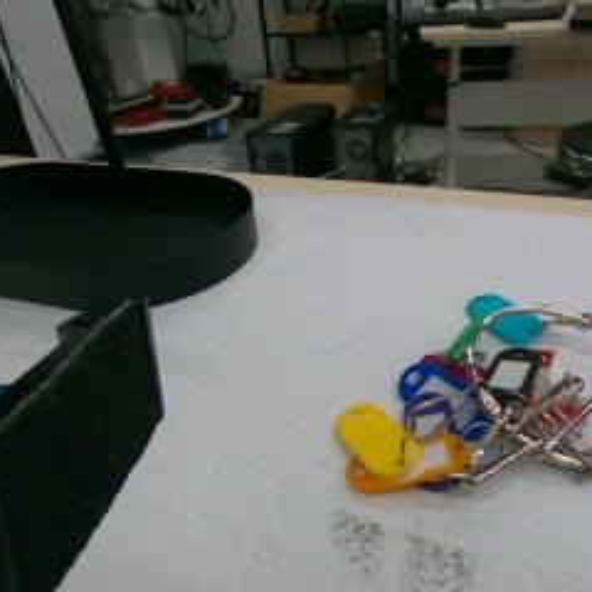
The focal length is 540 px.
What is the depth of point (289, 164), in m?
1.720
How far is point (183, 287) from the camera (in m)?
0.325
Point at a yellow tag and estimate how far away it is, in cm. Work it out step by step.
Location: (371, 435)
Edge pixels: (357, 458), (393, 421)
Span in pixels = sqrt((393 - 357)^2 + (458 - 421)^2) = 52 px
Actual span ≈ 2.2 cm
Depth = focal length * actual span / span in pixels = 540 * 2.2 / 52 = 22.8 cm
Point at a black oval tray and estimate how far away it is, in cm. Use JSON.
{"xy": [70, 235], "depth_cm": 40.9}
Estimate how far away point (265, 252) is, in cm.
37.4
